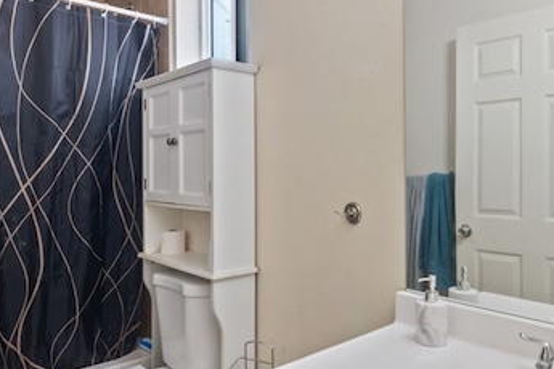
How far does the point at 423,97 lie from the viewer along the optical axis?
1.31 metres

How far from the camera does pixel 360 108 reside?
1.45 m

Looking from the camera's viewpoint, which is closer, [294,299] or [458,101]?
[458,101]

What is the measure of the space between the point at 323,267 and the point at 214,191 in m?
0.47

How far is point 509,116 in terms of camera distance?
1161mm

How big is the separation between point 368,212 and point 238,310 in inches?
25.8

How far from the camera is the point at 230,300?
1725mm

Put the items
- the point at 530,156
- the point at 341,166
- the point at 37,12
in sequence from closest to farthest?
1. the point at 530,156
2. the point at 341,166
3. the point at 37,12

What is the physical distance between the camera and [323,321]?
1565mm

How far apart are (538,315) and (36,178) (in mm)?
1851

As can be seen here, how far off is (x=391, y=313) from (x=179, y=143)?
1005 mm

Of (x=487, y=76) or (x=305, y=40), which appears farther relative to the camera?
(x=305, y=40)

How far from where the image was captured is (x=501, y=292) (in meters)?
1.17

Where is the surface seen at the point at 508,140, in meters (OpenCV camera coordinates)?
(0.57, -0.11, 1.16)

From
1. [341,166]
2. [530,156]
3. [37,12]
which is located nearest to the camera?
[530,156]

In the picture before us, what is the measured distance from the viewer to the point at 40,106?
1966 millimetres

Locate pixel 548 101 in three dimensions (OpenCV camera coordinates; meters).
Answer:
(0.63, -0.19, 1.09)

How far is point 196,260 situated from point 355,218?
2.51 feet

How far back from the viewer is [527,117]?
3.70 ft

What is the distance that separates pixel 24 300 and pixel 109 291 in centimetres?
35

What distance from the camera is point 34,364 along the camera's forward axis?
77.4 inches

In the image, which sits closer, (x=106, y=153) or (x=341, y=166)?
(x=341, y=166)

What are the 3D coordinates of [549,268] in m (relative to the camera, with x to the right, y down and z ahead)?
(0.64, 0.20, 1.10)
